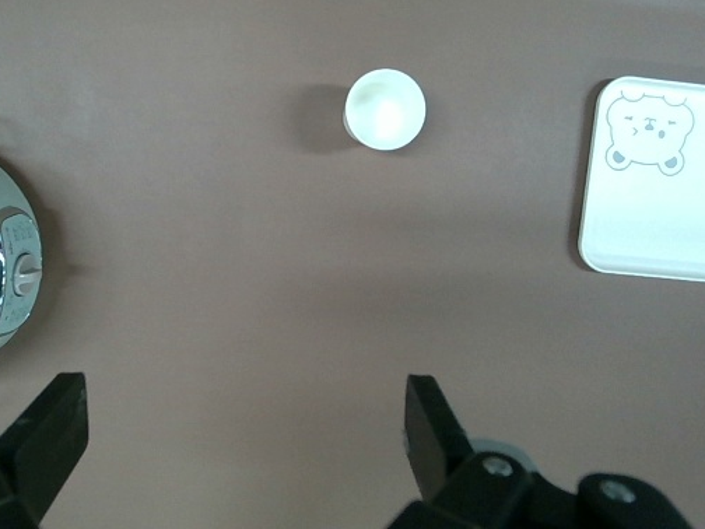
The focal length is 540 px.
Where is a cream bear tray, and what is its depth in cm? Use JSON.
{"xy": [653, 203], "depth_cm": 61.5}
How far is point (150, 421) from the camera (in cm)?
61.0
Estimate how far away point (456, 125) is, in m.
0.605
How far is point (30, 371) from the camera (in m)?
0.603
